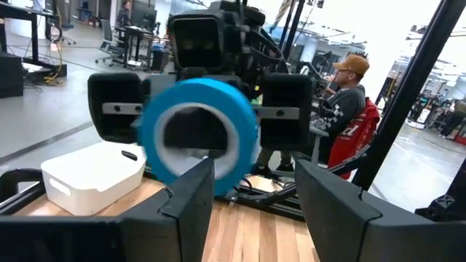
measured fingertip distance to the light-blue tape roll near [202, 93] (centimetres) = 4.8
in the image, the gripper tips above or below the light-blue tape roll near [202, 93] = below
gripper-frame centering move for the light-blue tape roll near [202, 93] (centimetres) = 2.6 to the left, 3.4 up
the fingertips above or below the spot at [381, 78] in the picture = below
